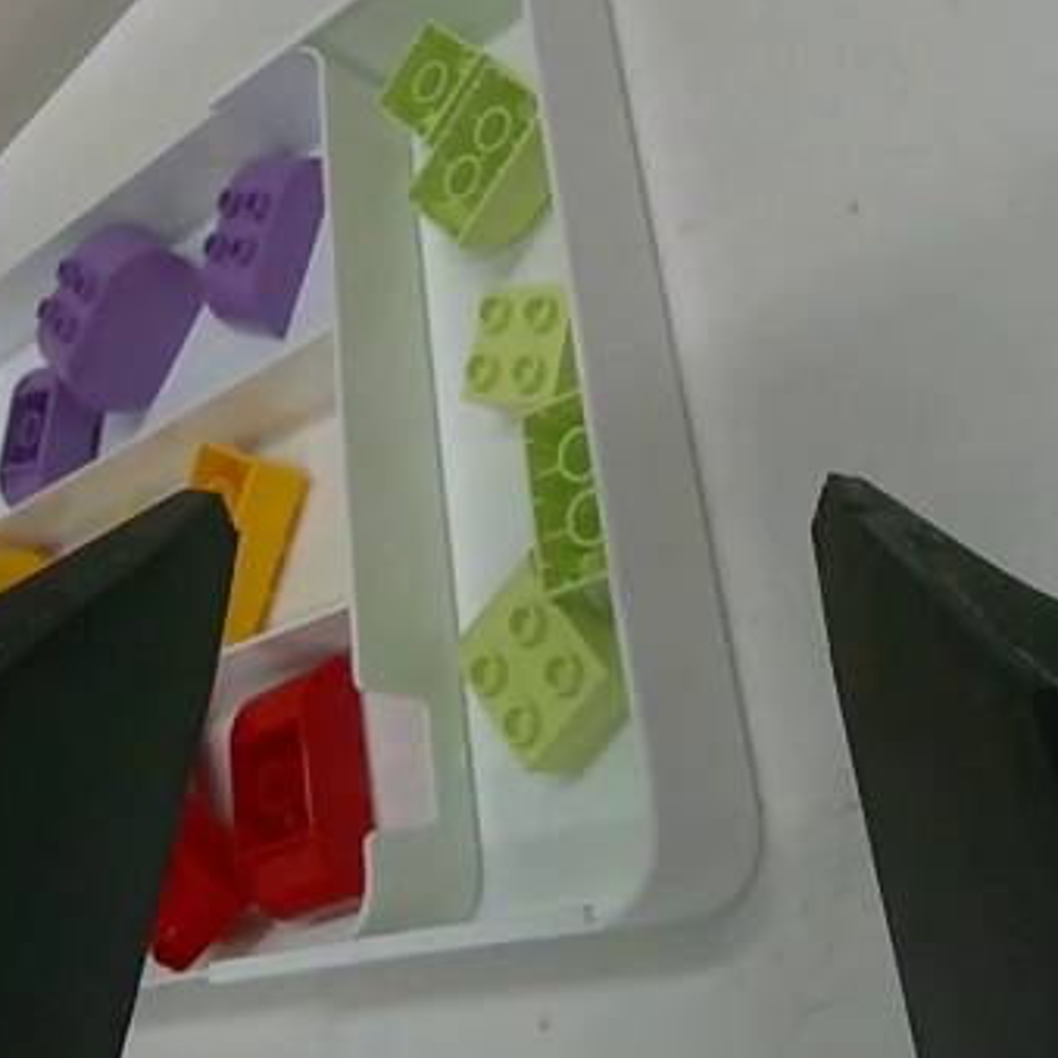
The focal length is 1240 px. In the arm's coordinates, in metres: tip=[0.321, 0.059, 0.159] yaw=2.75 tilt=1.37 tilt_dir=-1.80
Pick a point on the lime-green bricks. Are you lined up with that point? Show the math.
Lime-green bricks: pixel (519, 347)
Spot straight below the gripper: (980, 671)
Error right in the picture ≈ -0.096 m
Error up in the picture ≈ 0.090 m
Picture right, in the arm's axes = (cos(yaw), sin(yaw)) = (cos(2.75), sin(2.75)) = (-0.924, 0.382)
Picture up, in the arm's axes = (-sin(yaw), cos(yaw)) = (-0.382, -0.924)
Move = error right · picture right + error up · picture up = -0.096 · (-0.924, 0.382) + 0.090 · (-0.382, -0.924) = (0.054, -0.120) m
New position = tip + move = (0.321, 0.059) + (0.054, -0.120) = (0.375, -0.061) m
Length of the move = √(0.054² + (-0.120)²) = 0.132 m
Lined up (within 0.02 m)? 0.132 ≥ 0.02, so no
